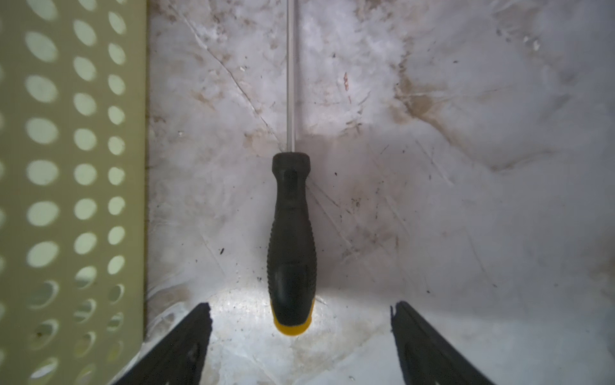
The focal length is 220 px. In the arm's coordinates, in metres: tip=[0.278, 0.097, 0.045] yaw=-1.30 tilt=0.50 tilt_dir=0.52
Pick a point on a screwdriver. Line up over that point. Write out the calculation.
Screwdriver: pixel (291, 310)
Where the gripper would land: (302, 305)
Offset right in the image ≈ -0.006 m
Offset up in the image ≈ -0.002 m
Image right, in the arm's axes = (cos(yaw), sin(yaw)) = (cos(-1.30), sin(-1.30)) = (0.267, -0.964)
Image up, in the arm's axes = (-sin(yaw), cos(yaw)) = (0.964, 0.267)
Move = offset right × image right + offset up × image up = -0.006 × (0.267, -0.964) + (-0.002) × (0.964, 0.267) = (-0.004, 0.005) m
New position = tip + move = (0.278, 0.097) + (-0.004, 0.005) = (0.274, 0.102) m
Length of the move = √((-0.004)² + 0.005²) = 0.006 m
Lined up already (within 0.02 m)? 0.006 < 0.02, so yes
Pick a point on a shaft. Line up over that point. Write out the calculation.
Shaft: pixel (291, 107)
Where the gripper would land: (302, 305)
Offset right in the image ≈ -0.009 m
Offset up in the image ≈ 0.096 m
Image right, in the arm's axes = (cos(yaw), sin(yaw)) = (cos(-1.30), sin(-1.30)) = (0.267, -0.964)
Image up, in the arm's axes = (-sin(yaw), cos(yaw)) = (0.964, 0.267)
Move = offset right × image right + offset up × image up = -0.009 × (0.267, -0.964) + 0.096 × (0.964, 0.267) = (0.090, 0.034) m
New position = tip + move = (0.278, 0.097) + (0.090, 0.034) = (0.368, 0.131) m
Length of the move = √(0.090² + 0.034²) = 0.096 m
Lined up already (within 0.02 m)? 0.096 ≥ 0.02, so no
